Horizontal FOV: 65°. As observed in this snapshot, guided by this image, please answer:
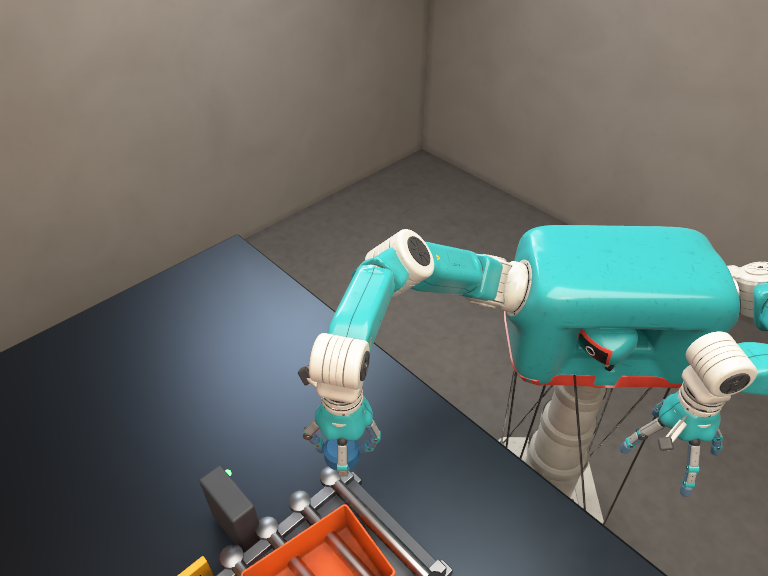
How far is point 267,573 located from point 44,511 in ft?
1.718

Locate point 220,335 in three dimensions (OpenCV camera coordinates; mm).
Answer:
(-438, 127, 1628)

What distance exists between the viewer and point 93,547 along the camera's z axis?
1.209 m

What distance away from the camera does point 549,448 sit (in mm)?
1662

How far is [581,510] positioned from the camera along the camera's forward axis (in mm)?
1268

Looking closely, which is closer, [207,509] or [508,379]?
[207,509]

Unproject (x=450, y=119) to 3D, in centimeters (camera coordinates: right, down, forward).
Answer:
(40.3, -102.1, 368.4)

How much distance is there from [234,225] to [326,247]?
1.626 feet

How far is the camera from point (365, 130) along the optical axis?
3538mm

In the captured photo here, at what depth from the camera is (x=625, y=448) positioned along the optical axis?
987mm

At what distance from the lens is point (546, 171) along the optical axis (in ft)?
10.947

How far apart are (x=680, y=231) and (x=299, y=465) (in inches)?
38.27

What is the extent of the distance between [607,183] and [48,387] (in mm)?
2642

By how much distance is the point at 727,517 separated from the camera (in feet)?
7.039

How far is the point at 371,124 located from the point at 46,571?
9.409 feet

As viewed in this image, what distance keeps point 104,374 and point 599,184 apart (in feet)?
8.295

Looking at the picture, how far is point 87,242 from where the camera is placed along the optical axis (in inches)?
104.71

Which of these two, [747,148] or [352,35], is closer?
[747,148]

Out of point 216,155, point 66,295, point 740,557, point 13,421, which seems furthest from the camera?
point 216,155

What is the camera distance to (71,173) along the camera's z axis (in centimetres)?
245.8

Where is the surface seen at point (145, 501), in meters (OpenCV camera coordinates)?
(-0.503, 0.450, 1.281)

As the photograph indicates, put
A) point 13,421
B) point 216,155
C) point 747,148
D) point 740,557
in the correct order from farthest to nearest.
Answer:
point 216,155 > point 747,148 > point 740,557 > point 13,421

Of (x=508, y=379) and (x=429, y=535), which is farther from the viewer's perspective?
(x=508, y=379)
